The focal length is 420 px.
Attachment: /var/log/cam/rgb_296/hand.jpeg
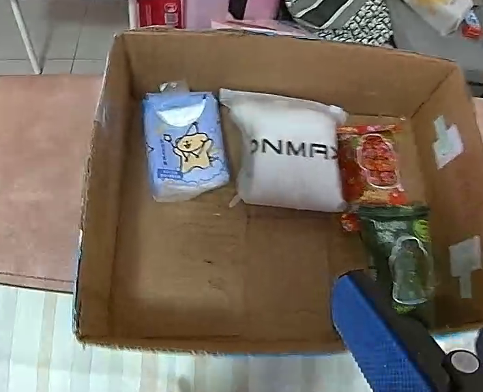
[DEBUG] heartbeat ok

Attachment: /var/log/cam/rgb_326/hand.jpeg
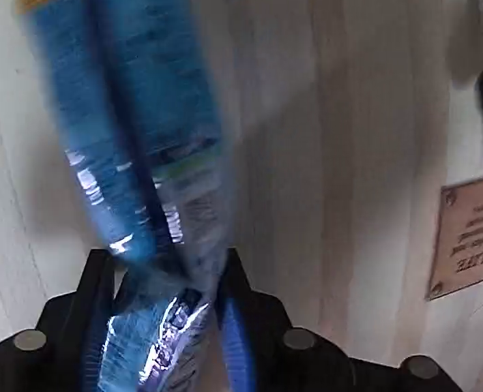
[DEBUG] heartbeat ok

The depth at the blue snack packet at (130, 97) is 83 millimetres.
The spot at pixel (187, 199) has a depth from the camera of 94 millimetres.
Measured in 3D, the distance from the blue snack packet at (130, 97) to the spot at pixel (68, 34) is 19 millimetres.
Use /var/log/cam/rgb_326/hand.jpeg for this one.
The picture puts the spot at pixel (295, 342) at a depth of 80 millimetres.
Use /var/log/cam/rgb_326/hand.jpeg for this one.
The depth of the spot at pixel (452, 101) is 119 millimetres.
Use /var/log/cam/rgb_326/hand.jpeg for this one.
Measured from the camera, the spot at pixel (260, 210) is 117 millimetres away.
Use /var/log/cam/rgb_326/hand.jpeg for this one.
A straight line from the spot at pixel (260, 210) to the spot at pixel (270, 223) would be 5 millimetres long.
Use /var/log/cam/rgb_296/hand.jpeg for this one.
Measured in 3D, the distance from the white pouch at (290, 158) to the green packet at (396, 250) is 127 millimetres.
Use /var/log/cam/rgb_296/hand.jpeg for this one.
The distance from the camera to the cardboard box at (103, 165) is 316 millimetres.
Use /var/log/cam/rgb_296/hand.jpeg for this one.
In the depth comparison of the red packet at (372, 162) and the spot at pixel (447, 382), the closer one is the spot at pixel (447, 382).
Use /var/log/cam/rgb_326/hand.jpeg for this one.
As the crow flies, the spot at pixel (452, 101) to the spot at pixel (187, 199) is 89 millimetres.
